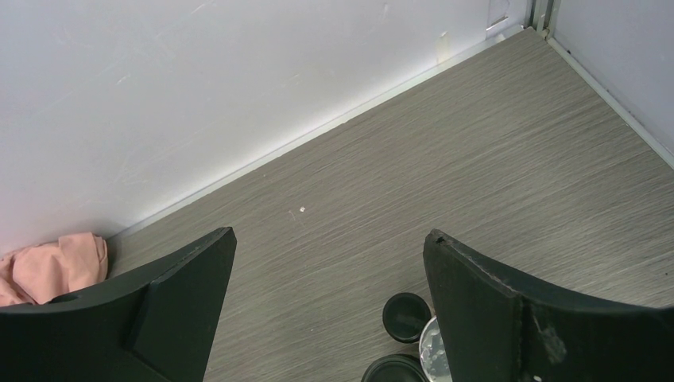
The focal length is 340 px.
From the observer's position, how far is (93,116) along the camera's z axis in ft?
1.40

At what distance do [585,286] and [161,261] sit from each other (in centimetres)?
38.6

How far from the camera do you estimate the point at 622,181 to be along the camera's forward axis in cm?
35.8

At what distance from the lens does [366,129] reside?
0.51 meters

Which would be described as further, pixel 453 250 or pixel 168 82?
pixel 168 82

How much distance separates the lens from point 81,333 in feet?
0.20

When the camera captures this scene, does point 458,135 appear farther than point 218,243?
Yes

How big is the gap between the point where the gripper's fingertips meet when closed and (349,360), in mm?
297

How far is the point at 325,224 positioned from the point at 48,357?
41.7cm

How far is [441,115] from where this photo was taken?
46.7 centimetres

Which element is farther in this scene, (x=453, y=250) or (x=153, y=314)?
(x=453, y=250)

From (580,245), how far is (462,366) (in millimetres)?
325

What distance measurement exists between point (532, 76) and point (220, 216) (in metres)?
0.49

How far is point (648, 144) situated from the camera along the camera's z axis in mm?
362

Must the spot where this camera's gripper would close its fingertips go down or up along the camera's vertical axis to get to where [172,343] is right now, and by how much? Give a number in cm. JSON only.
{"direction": "down", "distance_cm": 2.3}

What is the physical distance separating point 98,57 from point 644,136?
0.60m

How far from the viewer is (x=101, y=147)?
0.47 metres

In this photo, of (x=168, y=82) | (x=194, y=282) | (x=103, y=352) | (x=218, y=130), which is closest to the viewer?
(x=103, y=352)

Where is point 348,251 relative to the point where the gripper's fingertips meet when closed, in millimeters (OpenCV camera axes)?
(23, 54, 293)

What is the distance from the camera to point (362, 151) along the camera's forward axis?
49.3 centimetres

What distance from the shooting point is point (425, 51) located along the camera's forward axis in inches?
19.22

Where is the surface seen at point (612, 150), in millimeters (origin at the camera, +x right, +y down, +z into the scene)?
(306, -49, 372)

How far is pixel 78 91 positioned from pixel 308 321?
38.5 cm

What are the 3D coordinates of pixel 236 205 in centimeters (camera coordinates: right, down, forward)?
(-15.2, 1.6, 54.2)

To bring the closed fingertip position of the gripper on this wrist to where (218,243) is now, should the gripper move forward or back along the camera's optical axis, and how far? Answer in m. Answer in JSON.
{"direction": "back", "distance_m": 0.018}

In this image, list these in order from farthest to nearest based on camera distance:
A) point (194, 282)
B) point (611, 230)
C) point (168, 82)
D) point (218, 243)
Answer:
point (168, 82) → point (611, 230) → point (218, 243) → point (194, 282)

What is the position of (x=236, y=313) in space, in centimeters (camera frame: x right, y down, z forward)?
(-13.2, 16.2, 46.9)
